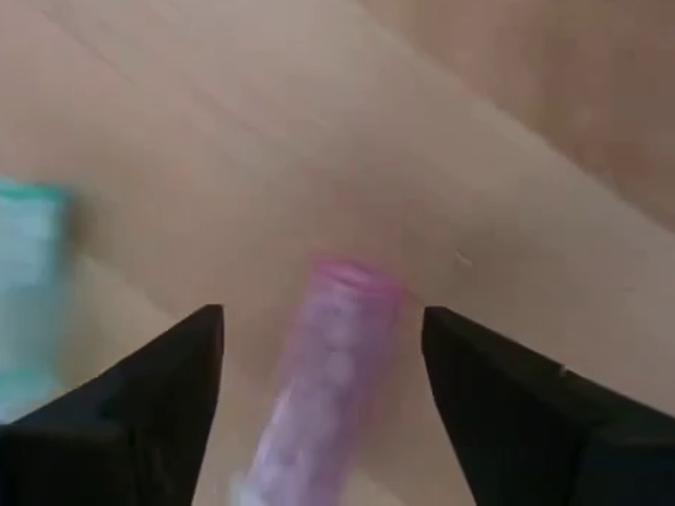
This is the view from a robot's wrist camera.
> What's the range from the camera to the lilac medicine bottle near (329,366)? Roughly is fine.
12 cm
> Does the extended centerline of the gripper come within 3 cm of the lilac medicine bottle near (329,366)? Reply YES or NO.
YES
